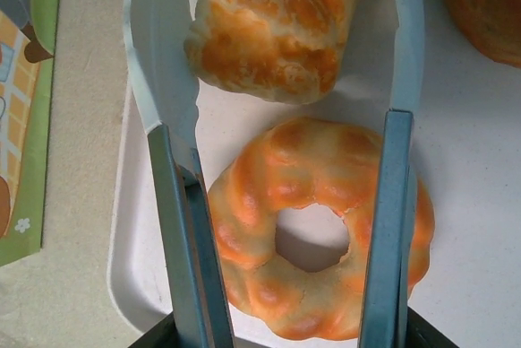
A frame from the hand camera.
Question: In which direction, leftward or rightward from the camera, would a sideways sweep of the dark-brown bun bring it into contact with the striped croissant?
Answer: leftward

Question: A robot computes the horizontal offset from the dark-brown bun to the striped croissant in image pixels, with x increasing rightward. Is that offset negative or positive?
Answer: negative

